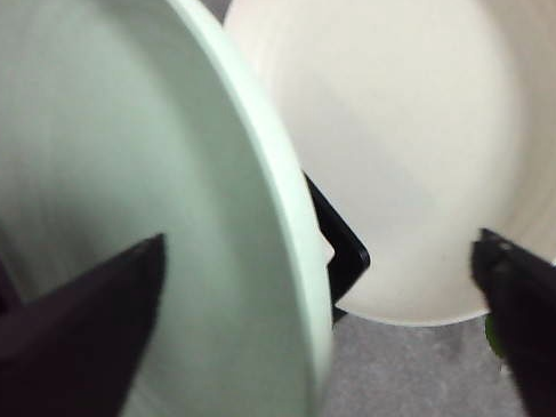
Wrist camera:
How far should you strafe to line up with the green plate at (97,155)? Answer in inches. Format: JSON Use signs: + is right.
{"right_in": -3.3}
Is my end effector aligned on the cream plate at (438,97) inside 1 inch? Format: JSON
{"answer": false}
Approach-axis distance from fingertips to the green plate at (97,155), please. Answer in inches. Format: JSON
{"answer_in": 2.7}
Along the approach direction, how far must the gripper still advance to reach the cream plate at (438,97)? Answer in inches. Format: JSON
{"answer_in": 4.7}
